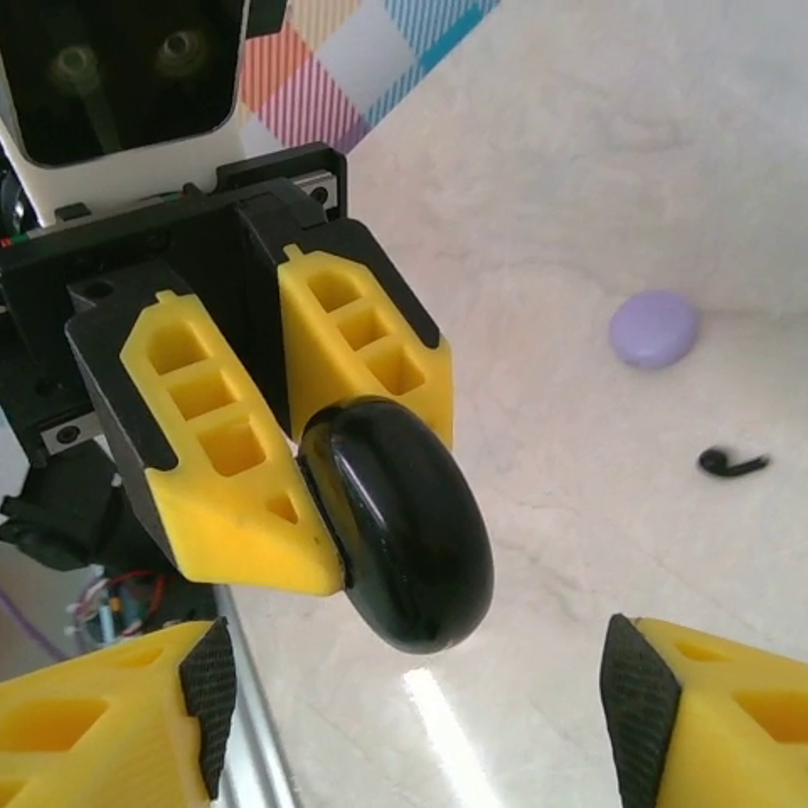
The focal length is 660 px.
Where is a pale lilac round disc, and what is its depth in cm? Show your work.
Position in the image: (653, 327)
Edge pixels: (608, 329), (697, 329)
Size in pixels = 697 - 608 = 89 px
Real size ≈ 5.0 cm
Distance from the camera = focal length · real size / size in pixels = 660 · 5.0 / 89 = 37.1 cm
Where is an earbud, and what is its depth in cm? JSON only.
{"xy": [731, 462], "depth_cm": 34.8}
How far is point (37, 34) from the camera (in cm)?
10.1
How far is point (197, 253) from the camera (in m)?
0.152
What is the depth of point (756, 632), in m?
0.307
